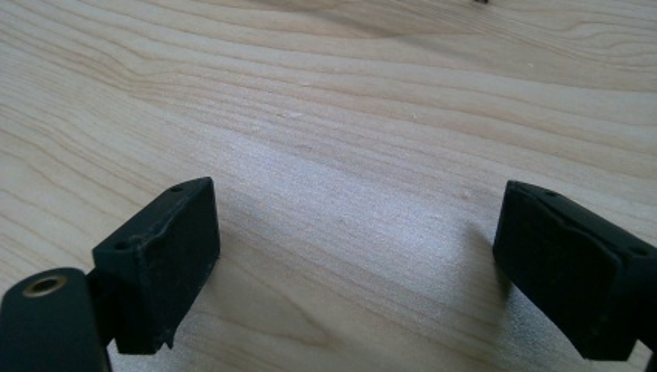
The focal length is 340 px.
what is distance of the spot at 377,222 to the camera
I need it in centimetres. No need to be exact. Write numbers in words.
ten centimetres
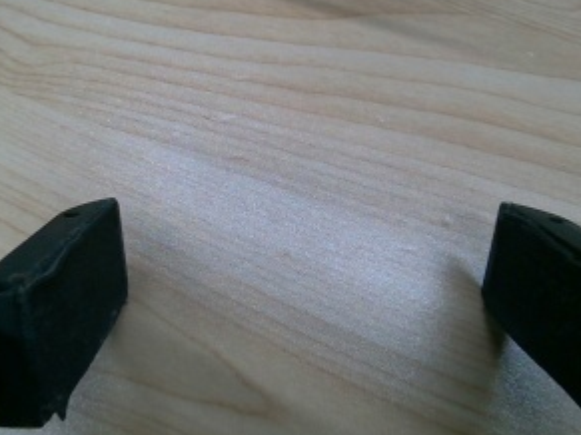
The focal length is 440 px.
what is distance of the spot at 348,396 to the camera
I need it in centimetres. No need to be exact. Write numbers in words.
nine centimetres
